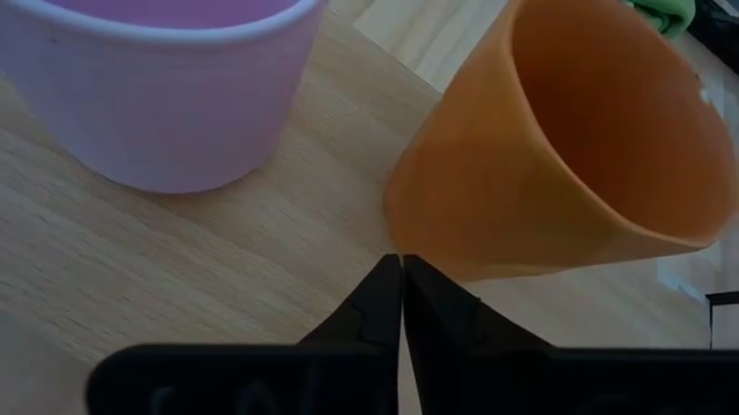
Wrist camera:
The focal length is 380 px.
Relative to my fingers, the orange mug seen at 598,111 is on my right.
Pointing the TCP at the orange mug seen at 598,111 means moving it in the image up.
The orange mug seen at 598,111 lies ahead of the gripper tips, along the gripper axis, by 50 mm.
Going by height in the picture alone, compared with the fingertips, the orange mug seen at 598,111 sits higher.
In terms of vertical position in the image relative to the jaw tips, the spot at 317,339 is further down.
